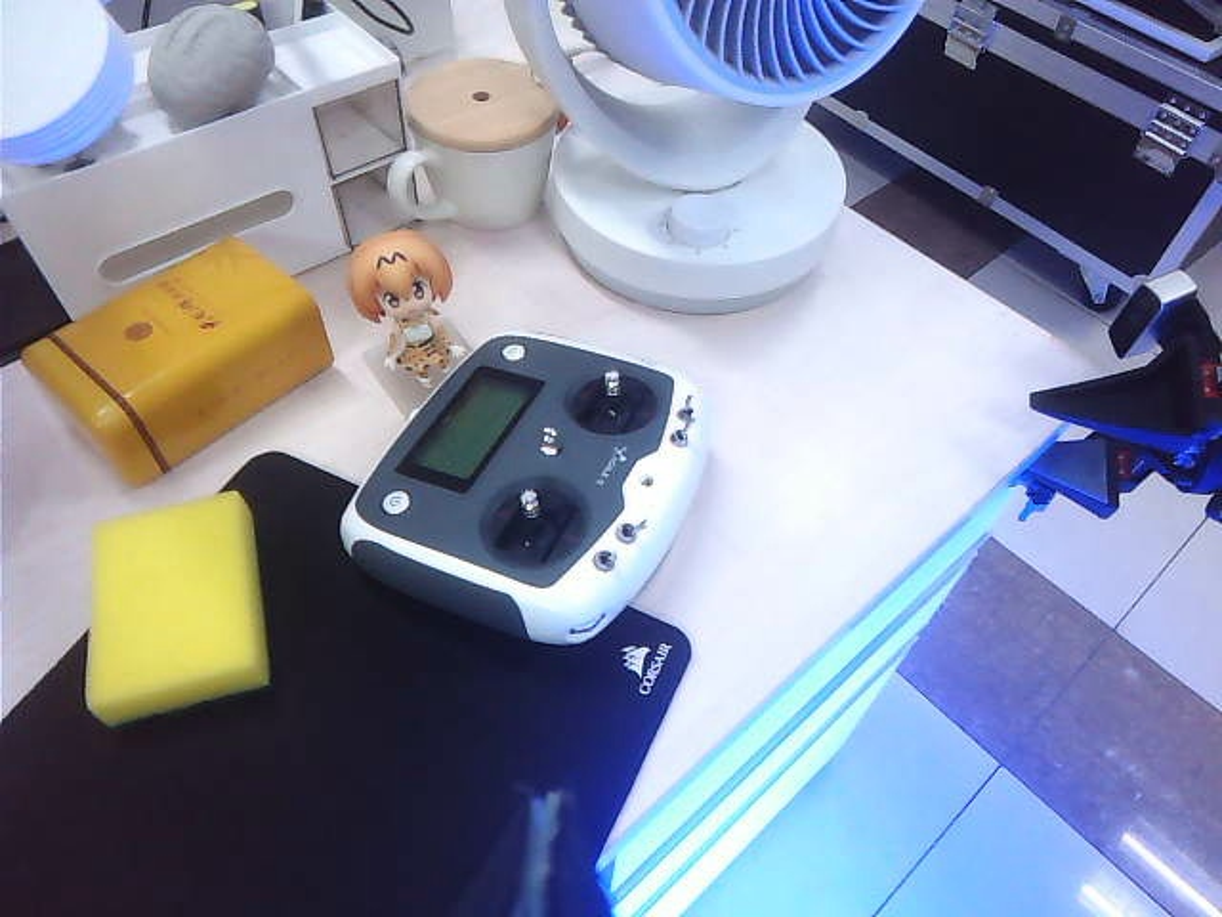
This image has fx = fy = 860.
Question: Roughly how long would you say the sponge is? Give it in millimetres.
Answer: Estimated 102 mm.

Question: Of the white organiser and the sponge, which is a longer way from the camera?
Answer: It's the white organiser.

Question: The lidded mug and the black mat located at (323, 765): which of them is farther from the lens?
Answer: That's the lidded mug.

